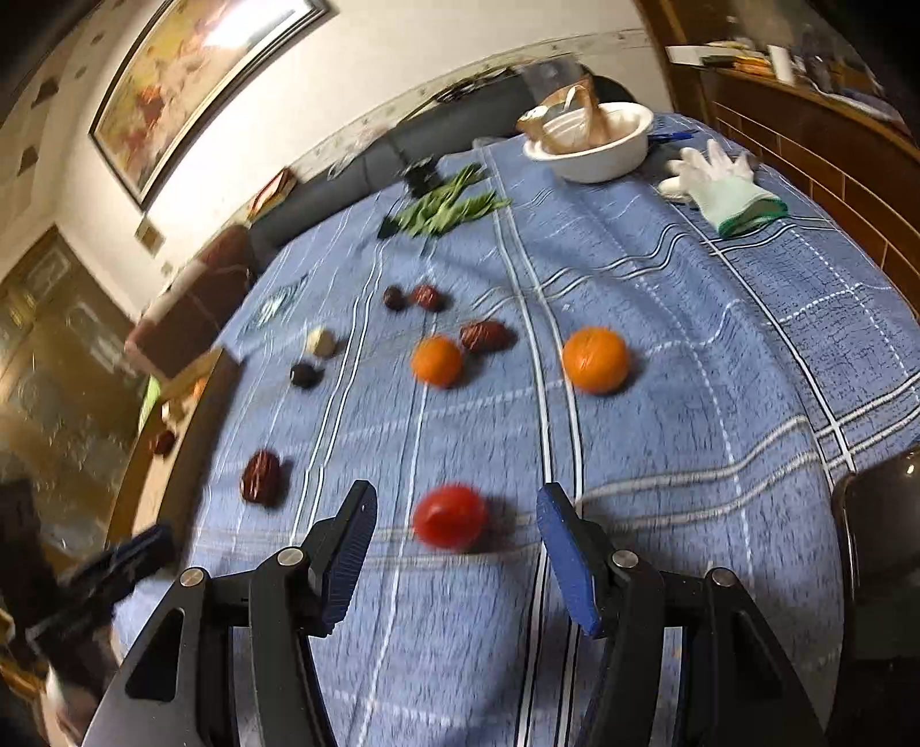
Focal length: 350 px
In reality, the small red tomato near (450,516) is 3.1 cm wide.
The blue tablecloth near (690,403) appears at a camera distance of 13.2 cm.
